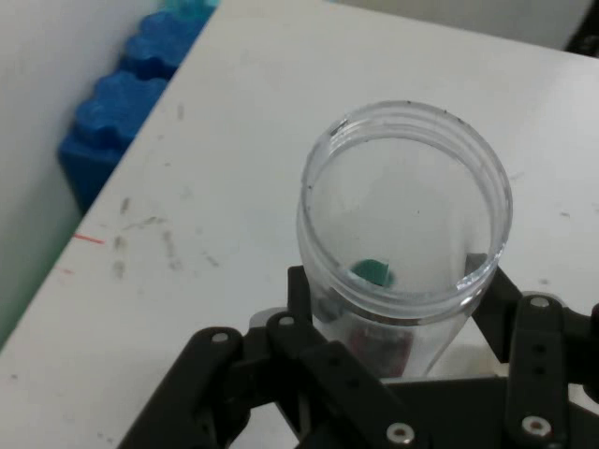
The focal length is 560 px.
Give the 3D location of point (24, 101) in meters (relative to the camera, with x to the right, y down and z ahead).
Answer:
(-0.324, -0.144, 0.672)

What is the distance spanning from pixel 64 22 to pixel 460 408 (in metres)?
0.730

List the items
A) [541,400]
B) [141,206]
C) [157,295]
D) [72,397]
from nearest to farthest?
[541,400], [72,397], [157,295], [141,206]

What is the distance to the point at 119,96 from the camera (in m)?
0.767

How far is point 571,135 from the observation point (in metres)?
0.716

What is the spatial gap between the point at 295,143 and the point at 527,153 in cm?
28.2

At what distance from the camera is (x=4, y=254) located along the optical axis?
70.5 cm

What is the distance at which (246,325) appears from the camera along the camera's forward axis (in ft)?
1.782

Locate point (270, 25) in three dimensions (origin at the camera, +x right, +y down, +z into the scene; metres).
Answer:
(-0.043, -0.281, 0.806)

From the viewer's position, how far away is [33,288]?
777 mm

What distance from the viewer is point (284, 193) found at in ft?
2.091

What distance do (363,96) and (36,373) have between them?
490 millimetres

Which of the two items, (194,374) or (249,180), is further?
(249,180)

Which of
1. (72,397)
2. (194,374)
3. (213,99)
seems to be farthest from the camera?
(213,99)

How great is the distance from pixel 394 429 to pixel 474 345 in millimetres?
483

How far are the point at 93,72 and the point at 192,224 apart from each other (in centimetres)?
32.5

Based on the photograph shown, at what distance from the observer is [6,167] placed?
2.195 ft

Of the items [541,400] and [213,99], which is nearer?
[541,400]

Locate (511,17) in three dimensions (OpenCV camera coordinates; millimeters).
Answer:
(408, -401, 1107)

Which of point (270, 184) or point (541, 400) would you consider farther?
point (270, 184)

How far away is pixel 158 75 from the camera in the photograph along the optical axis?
2.724 ft

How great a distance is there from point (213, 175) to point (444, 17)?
726 mm

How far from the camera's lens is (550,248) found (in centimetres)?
61.6
